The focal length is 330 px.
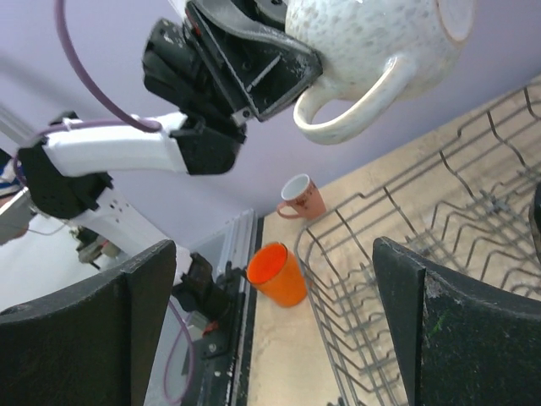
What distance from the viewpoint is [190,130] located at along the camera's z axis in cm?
36.3

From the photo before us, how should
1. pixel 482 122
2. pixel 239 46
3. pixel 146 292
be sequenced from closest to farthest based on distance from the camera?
pixel 146 292 < pixel 239 46 < pixel 482 122

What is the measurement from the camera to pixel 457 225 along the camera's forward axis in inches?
19.48

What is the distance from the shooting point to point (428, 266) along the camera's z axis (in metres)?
0.104

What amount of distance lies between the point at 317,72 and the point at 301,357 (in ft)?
1.467

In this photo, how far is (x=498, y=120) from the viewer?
0.587 m

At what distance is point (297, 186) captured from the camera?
2.279 ft

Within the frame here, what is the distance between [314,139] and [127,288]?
12.4 cm

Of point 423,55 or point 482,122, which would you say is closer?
point 423,55

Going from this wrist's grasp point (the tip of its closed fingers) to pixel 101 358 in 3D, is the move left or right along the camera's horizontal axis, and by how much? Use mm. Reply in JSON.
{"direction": "left", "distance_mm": 44}

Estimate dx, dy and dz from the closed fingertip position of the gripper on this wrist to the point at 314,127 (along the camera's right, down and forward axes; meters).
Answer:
(0.022, -0.060, 0.032)

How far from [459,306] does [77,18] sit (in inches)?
29.91

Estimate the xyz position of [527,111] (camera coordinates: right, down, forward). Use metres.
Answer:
(0.430, -0.164, 0.560)

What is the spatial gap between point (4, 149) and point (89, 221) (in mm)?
453

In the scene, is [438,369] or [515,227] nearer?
[438,369]

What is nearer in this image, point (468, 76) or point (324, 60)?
point (324, 60)

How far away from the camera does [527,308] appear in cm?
6.7

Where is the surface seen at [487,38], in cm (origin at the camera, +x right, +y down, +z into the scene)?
(38.8, -31.0, 60.1)

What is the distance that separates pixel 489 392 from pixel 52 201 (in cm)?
52.0

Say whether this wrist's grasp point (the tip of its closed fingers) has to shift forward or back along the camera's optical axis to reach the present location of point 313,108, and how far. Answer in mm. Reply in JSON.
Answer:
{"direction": "forward", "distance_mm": 50}

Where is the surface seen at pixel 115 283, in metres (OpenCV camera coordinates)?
(-0.046, 0.022, 0.094)

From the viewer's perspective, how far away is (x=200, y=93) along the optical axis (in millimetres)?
332

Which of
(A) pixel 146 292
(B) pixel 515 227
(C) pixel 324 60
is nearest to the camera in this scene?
(A) pixel 146 292

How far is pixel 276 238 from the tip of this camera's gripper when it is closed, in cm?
60.7

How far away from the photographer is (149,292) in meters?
0.117

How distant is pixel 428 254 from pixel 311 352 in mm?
231

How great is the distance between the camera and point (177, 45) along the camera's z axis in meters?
0.301
